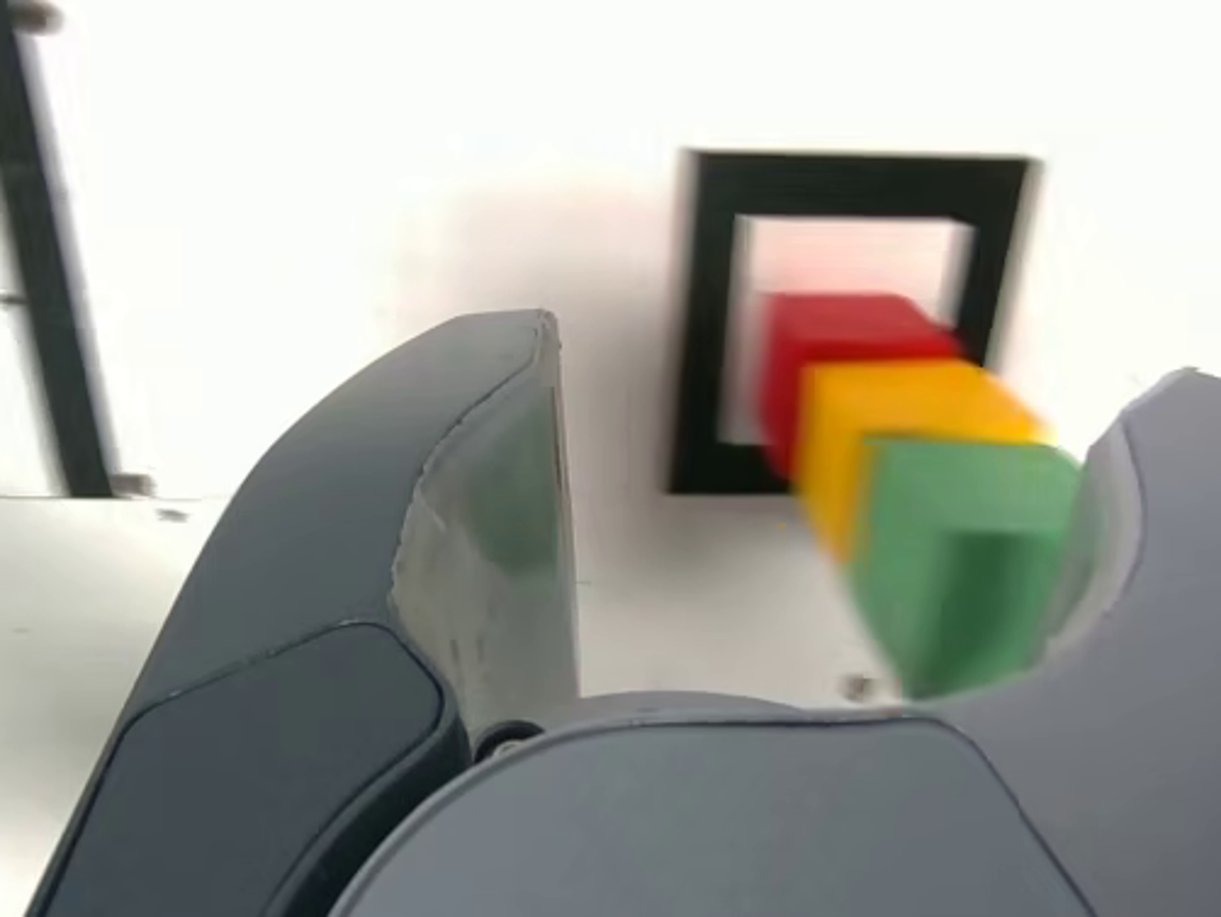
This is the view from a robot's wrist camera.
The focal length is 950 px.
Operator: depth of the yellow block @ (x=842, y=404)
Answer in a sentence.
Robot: The depth is 220 millimeters.
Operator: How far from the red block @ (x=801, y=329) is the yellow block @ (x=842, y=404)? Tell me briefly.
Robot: Estimated: 33 millimeters.
